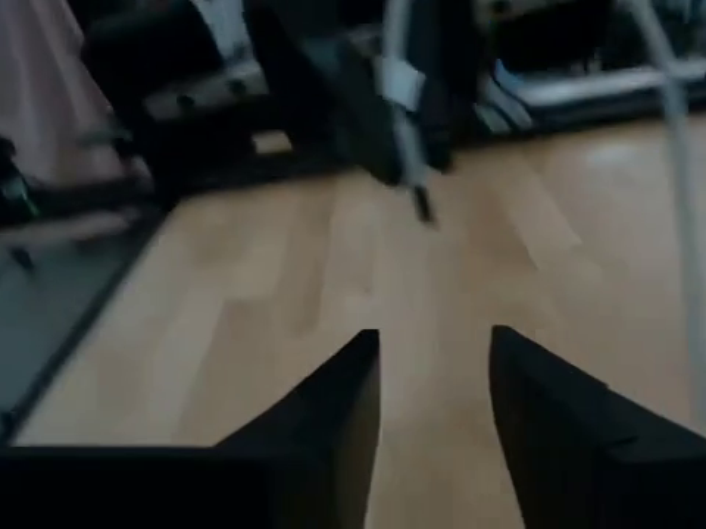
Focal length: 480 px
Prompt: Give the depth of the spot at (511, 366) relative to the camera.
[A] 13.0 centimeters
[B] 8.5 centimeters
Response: B

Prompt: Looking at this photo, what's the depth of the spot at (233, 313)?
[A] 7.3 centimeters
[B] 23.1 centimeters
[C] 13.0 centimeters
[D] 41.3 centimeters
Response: D

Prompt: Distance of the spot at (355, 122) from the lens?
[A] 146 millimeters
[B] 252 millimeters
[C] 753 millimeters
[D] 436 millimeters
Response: A

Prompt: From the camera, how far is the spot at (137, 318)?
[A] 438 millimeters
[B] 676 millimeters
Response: A

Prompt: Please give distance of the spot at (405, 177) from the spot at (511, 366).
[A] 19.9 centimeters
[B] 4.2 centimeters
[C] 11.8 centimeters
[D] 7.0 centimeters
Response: D

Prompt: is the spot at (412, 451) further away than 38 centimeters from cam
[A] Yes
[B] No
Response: B

